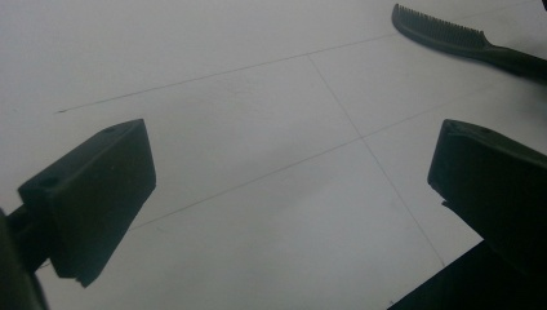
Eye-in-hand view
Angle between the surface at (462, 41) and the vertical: 53 degrees
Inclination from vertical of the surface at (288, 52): 90 degrees
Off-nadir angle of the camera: 28 degrees
